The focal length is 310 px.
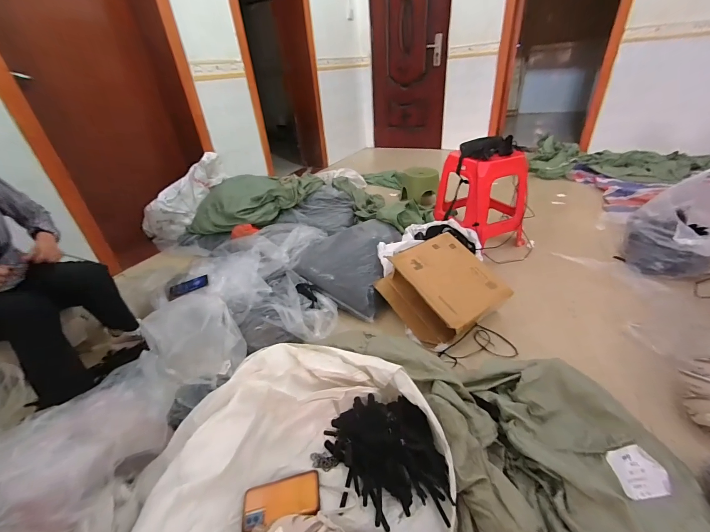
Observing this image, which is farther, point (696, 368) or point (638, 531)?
point (696, 368)

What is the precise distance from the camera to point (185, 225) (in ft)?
6.908

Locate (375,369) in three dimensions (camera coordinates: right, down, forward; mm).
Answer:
(48, 247, 737)

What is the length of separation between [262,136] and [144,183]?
2.996 ft

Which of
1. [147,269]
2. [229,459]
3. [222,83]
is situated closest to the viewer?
[229,459]

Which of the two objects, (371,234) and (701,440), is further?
(371,234)

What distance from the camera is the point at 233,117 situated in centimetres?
221.8

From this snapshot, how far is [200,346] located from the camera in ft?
3.477

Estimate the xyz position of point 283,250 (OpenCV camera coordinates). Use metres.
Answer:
(-0.351, -0.077, 1.534)

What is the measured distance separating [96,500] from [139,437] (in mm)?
149

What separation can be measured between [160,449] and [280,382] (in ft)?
1.231

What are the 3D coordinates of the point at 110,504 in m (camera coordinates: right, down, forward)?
(-0.568, 0.555, 0.721)

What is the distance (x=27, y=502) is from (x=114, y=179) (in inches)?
78.24

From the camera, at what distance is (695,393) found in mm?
832

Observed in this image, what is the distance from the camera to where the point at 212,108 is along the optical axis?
205.9 cm

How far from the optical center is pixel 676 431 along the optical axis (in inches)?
33.09

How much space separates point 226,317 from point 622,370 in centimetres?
139.7

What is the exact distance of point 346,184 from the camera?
2.028 meters

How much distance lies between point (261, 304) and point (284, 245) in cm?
43.0

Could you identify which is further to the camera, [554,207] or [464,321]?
[554,207]

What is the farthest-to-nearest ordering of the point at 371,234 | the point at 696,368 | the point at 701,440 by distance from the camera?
the point at 371,234 > the point at 696,368 > the point at 701,440

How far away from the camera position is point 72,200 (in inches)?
59.23

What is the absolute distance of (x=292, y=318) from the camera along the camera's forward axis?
1173mm
